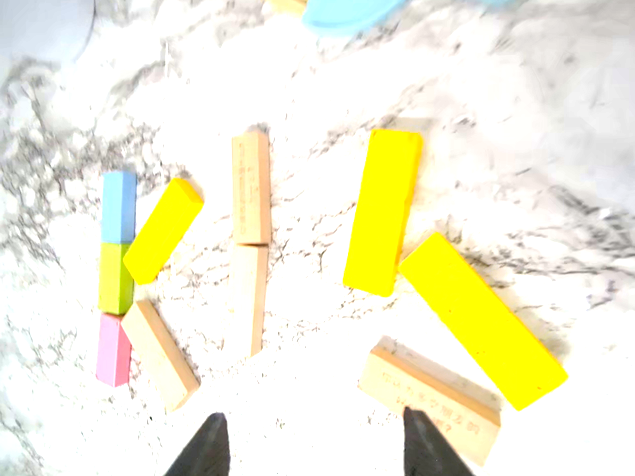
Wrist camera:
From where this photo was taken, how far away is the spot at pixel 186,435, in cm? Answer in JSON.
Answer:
{"value_cm": 28.9}
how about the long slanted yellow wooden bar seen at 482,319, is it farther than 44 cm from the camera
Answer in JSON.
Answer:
{"value": false}
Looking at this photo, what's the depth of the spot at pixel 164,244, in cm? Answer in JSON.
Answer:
{"value_cm": 28.2}
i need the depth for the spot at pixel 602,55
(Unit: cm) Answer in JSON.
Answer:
{"value_cm": 17.5}
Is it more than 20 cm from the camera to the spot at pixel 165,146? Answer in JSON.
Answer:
{"value": true}
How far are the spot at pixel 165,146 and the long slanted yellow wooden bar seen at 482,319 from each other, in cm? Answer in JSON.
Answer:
{"value_cm": 27.7}
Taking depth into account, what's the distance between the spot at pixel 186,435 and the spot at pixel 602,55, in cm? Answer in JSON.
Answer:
{"value_cm": 37.1}
